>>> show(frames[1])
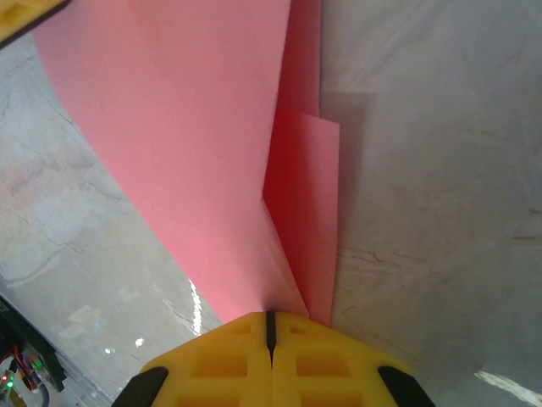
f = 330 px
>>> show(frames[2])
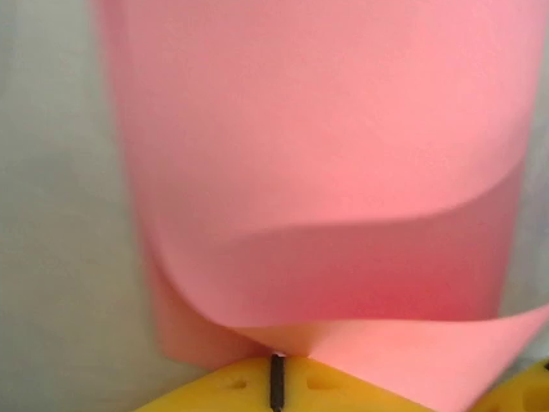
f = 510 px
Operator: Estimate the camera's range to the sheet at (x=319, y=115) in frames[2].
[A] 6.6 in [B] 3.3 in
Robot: B
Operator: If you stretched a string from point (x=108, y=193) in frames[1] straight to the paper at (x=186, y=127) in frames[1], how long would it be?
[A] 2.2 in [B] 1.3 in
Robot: A
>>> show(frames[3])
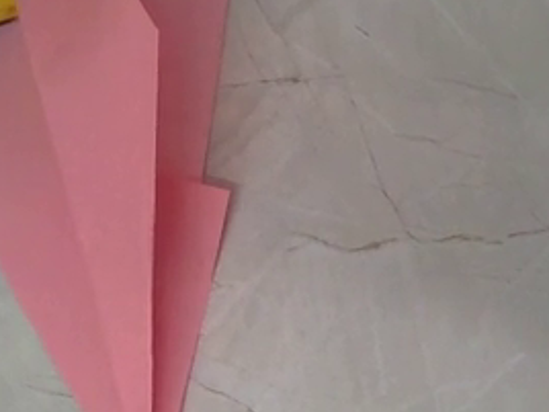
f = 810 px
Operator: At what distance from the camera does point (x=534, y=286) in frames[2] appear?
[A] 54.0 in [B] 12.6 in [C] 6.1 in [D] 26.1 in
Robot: C
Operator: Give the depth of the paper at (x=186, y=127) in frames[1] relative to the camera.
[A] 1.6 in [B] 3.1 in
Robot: B
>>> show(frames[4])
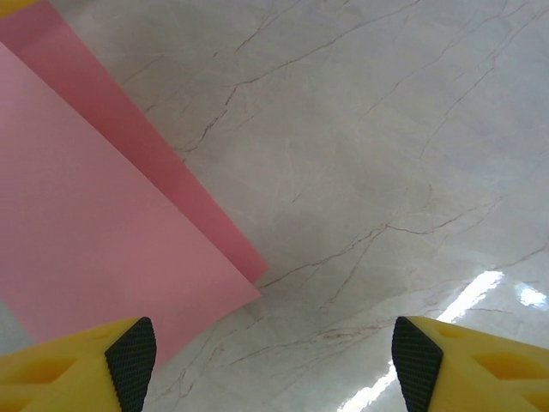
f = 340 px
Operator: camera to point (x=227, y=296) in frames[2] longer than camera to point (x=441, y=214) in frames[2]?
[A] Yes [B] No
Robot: B
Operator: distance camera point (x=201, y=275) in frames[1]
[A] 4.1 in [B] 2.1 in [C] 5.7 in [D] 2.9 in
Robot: A
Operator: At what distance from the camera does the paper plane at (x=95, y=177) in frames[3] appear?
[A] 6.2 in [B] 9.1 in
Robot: B
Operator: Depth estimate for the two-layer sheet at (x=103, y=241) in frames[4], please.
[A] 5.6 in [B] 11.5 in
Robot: A
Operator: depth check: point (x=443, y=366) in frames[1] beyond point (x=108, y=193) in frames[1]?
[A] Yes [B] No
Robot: B
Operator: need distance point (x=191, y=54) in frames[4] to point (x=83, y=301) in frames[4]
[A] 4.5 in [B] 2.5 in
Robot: A
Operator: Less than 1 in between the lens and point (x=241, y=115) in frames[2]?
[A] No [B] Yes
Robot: A
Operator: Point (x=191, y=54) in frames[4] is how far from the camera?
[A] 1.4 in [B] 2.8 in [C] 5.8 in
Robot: C
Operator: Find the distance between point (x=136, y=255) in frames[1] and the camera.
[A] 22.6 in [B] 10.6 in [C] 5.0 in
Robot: C
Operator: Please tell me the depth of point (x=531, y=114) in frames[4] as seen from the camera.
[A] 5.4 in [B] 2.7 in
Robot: A
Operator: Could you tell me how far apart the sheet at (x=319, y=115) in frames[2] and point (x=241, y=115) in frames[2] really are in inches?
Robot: 0.6 in
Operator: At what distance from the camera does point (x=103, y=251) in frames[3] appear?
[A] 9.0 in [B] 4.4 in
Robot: A
